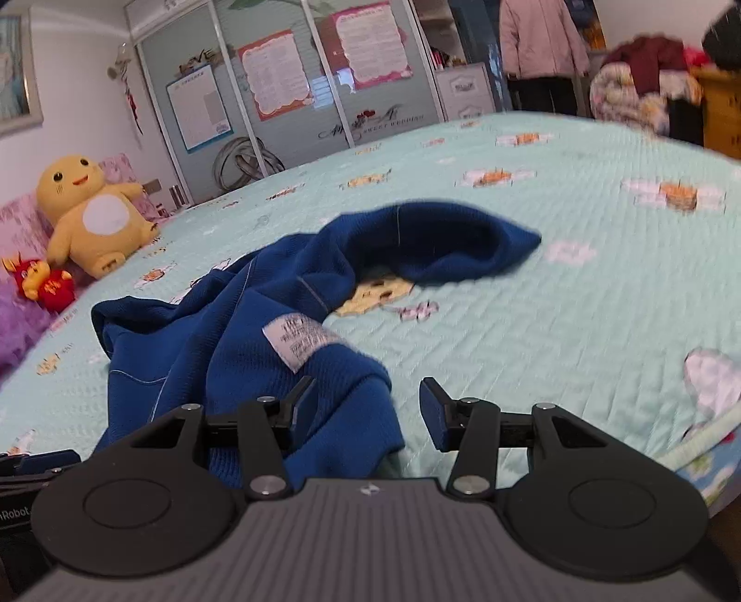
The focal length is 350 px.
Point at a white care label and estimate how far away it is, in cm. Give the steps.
Location: (294, 335)
Endpoints: (276, 352), (320, 323)
Span in the image = sqrt((320 - 276)^2 + (352 - 323)^2) = 53 px
Actual span: about 3.3 cm
Depth = focal length * actual span / span in the image = 350 * 3.3 / 53 = 21.8 cm
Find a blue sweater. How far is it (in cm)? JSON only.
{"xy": [446, 239], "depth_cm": 33.1}
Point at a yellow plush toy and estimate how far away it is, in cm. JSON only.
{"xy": [98, 228], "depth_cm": 101.8}
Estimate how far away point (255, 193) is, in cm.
122.4
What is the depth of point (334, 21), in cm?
180.4
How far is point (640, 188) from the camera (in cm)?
38.2
